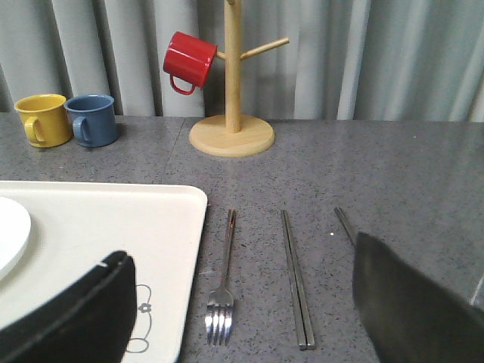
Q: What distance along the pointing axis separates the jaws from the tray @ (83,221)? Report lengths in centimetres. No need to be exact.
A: In the gripper's forward direction, the gap from the tips to the tray @ (83,221) measures 30 centimetres.
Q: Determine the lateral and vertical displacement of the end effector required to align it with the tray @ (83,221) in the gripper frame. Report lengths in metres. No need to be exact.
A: The sideways and vertical offset from the gripper's axis to the tray @ (83,221) is 0.19 metres to the left and 0.14 metres down.
